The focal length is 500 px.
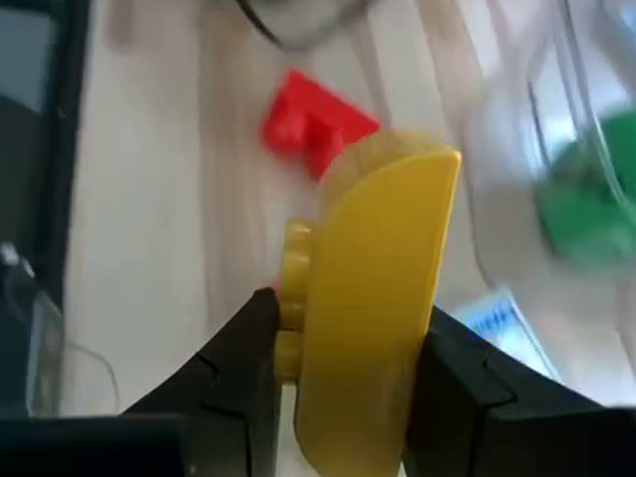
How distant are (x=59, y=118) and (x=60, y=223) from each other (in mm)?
60

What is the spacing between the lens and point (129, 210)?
244 millimetres

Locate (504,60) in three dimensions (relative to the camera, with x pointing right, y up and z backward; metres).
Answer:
(0.145, 0.139, -0.391)

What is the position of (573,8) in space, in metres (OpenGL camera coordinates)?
(0.230, 0.207, -0.453)

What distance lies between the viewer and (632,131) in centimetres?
27.6

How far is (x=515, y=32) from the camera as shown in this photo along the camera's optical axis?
410 mm

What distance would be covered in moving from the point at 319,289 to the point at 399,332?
0.01m

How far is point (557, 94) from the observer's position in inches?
15.67

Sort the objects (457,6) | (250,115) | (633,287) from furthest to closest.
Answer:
(457,6)
(633,287)
(250,115)

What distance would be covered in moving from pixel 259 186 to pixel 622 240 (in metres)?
0.21

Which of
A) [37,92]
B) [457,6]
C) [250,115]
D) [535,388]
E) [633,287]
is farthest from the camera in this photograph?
[457,6]

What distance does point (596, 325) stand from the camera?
32.0 cm

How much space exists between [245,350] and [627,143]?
276mm

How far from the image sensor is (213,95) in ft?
0.94

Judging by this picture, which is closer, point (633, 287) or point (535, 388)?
point (535, 388)

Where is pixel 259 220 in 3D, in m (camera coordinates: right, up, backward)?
(-0.032, 0.010, -0.267)

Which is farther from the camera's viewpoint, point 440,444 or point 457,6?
point 457,6

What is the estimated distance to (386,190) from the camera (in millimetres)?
78

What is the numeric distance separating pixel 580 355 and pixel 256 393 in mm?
295

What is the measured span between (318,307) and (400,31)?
0.33 metres

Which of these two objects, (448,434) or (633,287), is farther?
(633,287)

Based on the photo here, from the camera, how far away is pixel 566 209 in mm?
307

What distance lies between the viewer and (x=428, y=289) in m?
0.08
